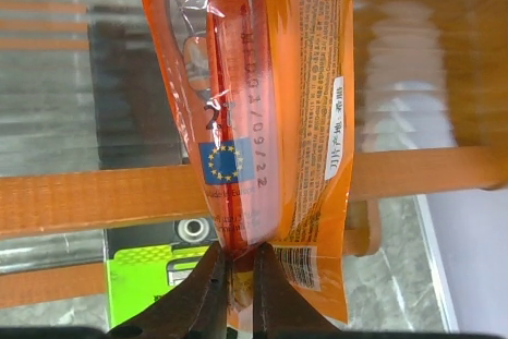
Along the approach vector, what's the offset from the TCP to the orange pack? Write numbers in words.
Two centimetres
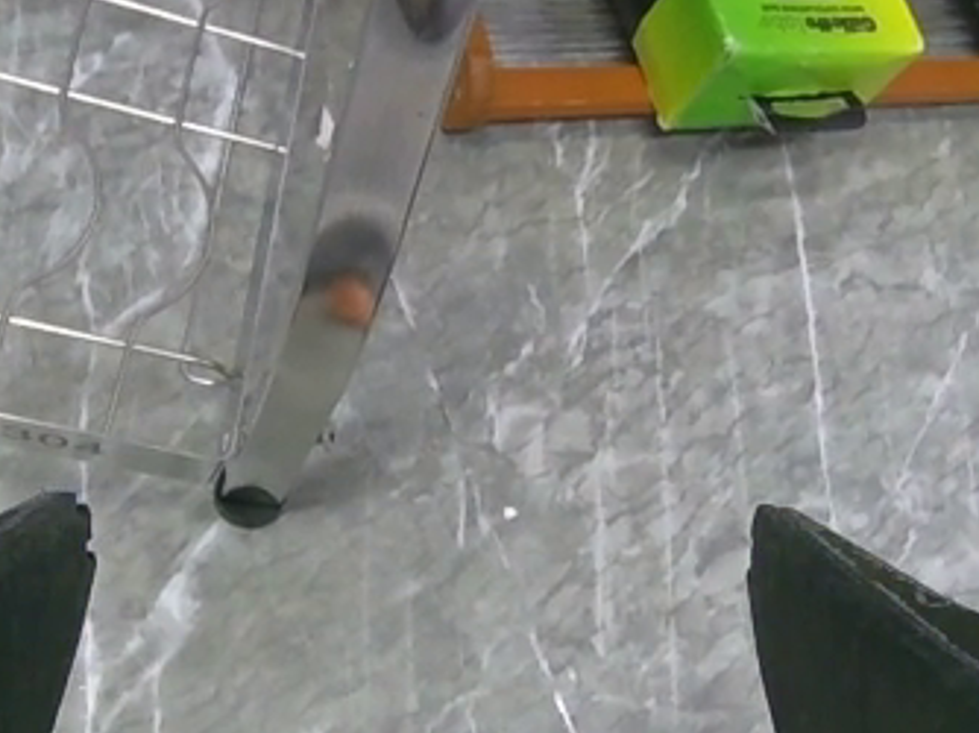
Along the approach vector, what's the offset from the TCP to the black-and-lime pack at x=763, y=4? Write numbers in words.
Thirty-one centimetres
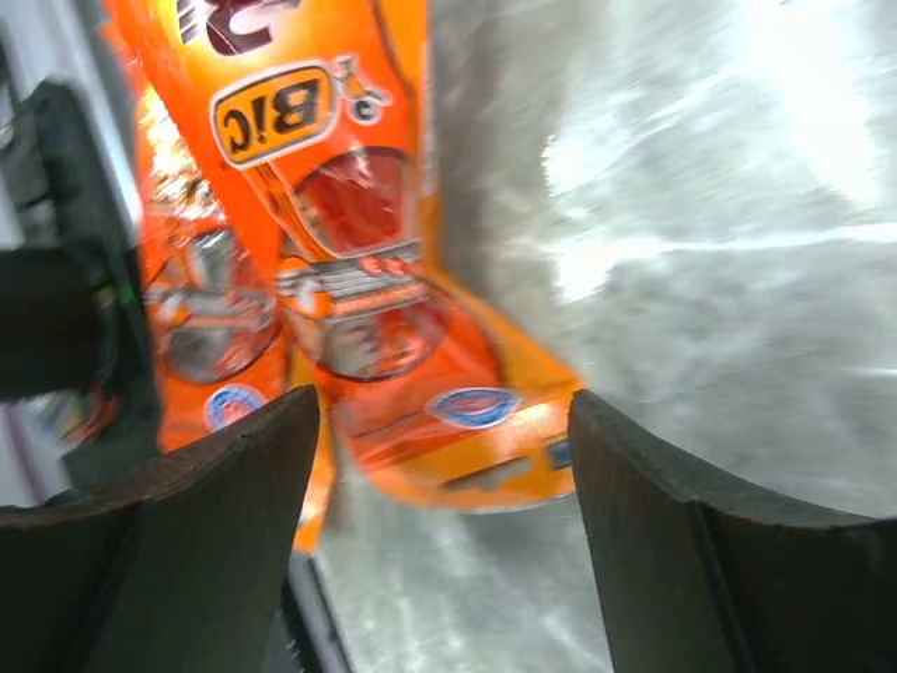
Along the approach vector, what's the offset from the TCP to the orange pack at x=297, y=98? Write numbers in words.
Three centimetres
